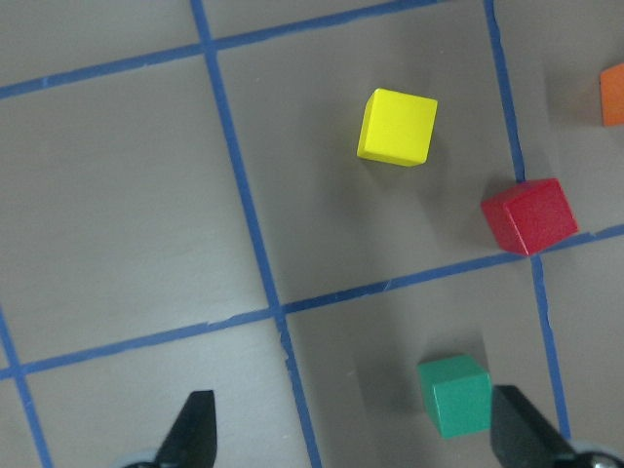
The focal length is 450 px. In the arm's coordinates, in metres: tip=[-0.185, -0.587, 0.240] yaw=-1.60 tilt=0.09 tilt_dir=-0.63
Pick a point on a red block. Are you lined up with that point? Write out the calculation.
Red block: at (529, 216)
Spot straight below the gripper: (316, 289)
Gap right in the image: about 0.168 m
Gap up in the image: about 0.061 m
Image right, in the arm's axes = (cos(yaw), sin(yaw)) = (cos(-1.60), sin(-1.60)) = (-0.029, -1.000)
Image up, in the arm's axes = (-sin(yaw), cos(yaw)) = (1.000, -0.029)
Move = gap right * image right + gap up * image up = 0.168 * (-0.029, -1.000) + 0.061 * (1.000, -0.029) = (0.056, -0.170) m
Goal = tip + move = (-0.185, -0.587) + (0.056, -0.170) = (-0.129, -0.757) m
Distance to move = sqrt(0.056^2 + (-0.170)^2) = 0.179 m
Lined up (within 0.02 m)? 0.179 >= 0.02, so no
